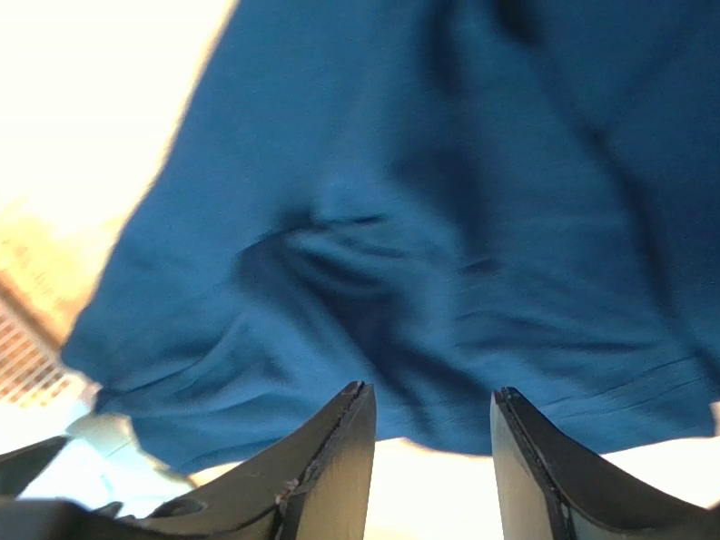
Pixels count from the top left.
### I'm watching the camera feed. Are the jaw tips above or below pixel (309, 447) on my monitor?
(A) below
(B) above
(B) above

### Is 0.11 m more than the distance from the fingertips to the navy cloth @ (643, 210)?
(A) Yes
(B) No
(A) Yes

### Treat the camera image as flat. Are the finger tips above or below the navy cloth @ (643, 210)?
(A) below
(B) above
(A) below

